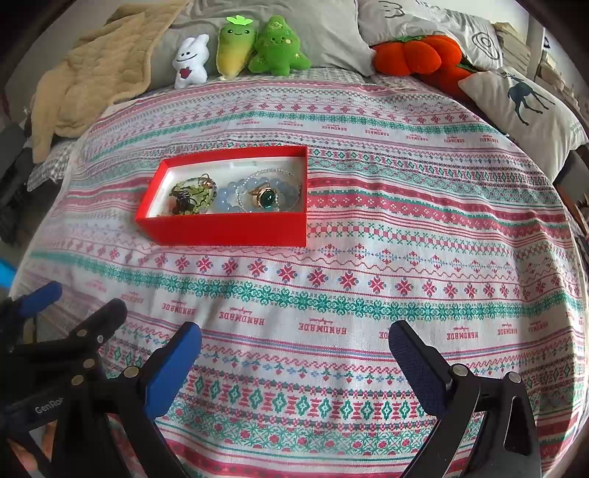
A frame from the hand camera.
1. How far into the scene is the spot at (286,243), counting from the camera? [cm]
22.5 cm.
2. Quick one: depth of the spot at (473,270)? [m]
0.200 m.
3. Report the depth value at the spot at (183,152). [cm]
29.5 cm.
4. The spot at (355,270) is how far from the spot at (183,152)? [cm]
30.2 cm.
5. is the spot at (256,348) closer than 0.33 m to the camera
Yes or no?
Yes.
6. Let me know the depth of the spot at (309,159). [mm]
283 mm.
